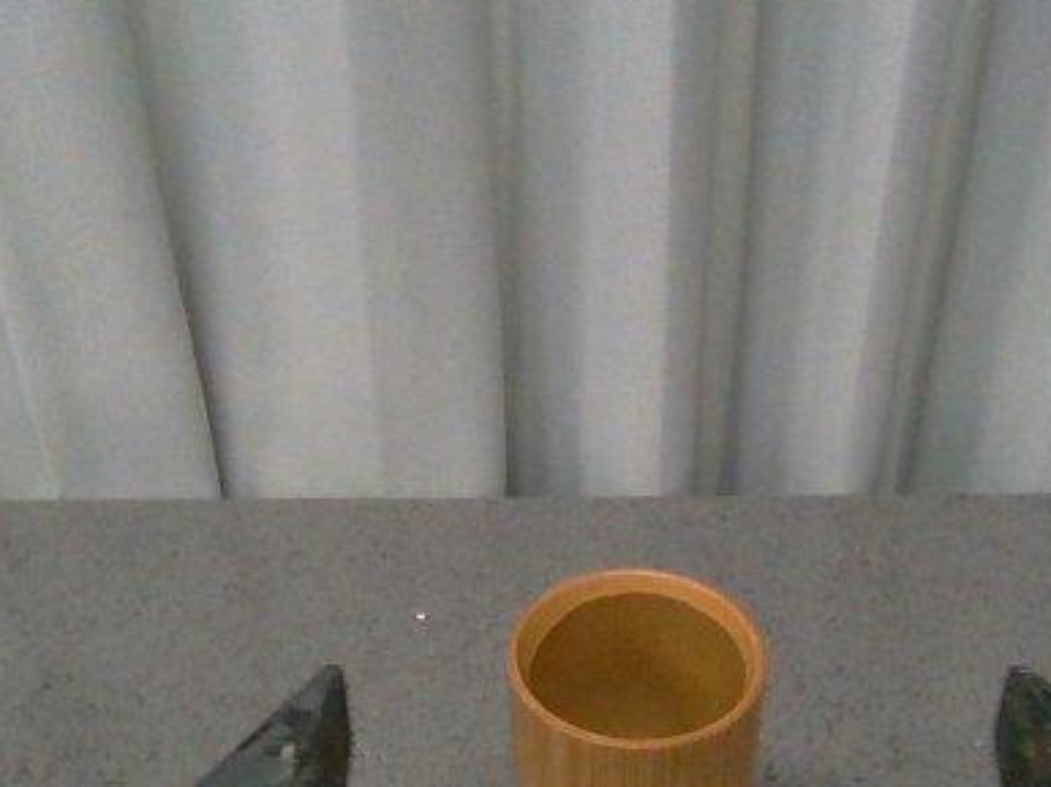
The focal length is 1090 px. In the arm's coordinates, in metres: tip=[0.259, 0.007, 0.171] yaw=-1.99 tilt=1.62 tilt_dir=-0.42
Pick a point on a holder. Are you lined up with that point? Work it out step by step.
Holder: at (635, 782)
Where the gripper would land if it went straight down: below the picture
Gap right in the picture ≈ 0.008 m
Gap up in the picture ≈ 0.152 m
Picture right, in the arm's axes = (cos(yaw), sin(yaw)) = (cos(-1.99), sin(-1.99)) = (-0.407, -0.913)
Picture up, in the arm's axes = (-sin(yaw), cos(yaw)) = (0.913, -0.407)
Move = gap right * picture right + gap up * picture up = 0.008 * (-0.407, -0.913) + 0.152 * (0.913, -0.407) = (0.136, -0.069) m
New position = tip + move = (0.259, 0.007) + (0.136, -0.069) = (0.395, -0.062) m
Length of the move = sqrt(0.136^2 + (-0.069)^2) = 0.153 m
Lined up (within 0.02 m)? 0.153 >= 0.02, so no
